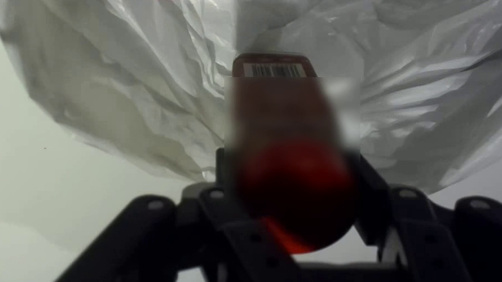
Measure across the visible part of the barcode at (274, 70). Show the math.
Actual span ≈ 2.9 cm
Edge pixels: (244, 70), (303, 70)
Apparent span = 303 − 244 = 59 px
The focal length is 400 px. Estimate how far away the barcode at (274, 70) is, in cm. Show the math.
Distance = focal length × actual span ÷ apparent span = 400 × 2.9 ÷ 59 = 19.7 cm
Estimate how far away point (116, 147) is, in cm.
18.3
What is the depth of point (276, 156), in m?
0.134
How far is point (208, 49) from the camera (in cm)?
22.7
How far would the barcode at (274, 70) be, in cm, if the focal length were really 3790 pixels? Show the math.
Distance = focal length × actual span ÷ apparent span = 3790 × 2.9 ÷ 59 = 186.3 cm
